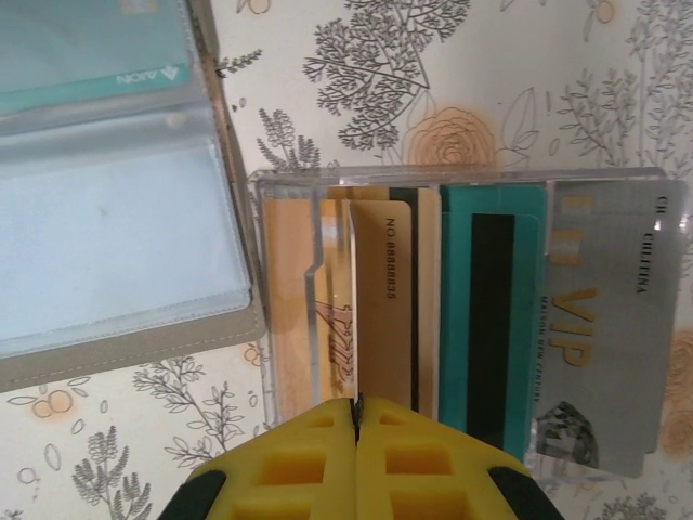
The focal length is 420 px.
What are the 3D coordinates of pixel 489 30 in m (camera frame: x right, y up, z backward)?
(0.055, 0.089, -0.163)

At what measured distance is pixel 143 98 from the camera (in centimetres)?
13.3

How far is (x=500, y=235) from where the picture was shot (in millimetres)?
122

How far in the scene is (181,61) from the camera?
0.441 ft

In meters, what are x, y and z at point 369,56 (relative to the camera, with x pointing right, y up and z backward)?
(0.007, 0.075, -0.155)

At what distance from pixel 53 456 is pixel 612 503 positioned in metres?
0.275

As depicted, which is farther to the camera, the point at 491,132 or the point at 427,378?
the point at 491,132

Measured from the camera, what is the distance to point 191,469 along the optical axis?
0.171 meters

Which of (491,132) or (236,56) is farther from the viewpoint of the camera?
(491,132)

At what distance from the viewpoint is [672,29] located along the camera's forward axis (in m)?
0.181

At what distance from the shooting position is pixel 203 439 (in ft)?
0.558

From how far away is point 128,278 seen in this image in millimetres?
143

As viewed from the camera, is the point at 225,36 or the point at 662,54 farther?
the point at 662,54

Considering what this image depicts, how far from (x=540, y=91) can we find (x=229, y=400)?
0.587 feet

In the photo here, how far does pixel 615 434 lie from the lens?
0.441ft

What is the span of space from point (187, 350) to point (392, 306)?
0.077 meters

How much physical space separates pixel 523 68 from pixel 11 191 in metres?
0.188

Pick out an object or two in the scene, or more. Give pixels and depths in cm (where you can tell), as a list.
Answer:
- teal striped card (527, 326): 12.6 cm
- grey VIP card (617, 359): 12.9 cm
- gold card (390, 314): 12.9 cm
- clear tray (433, 177)
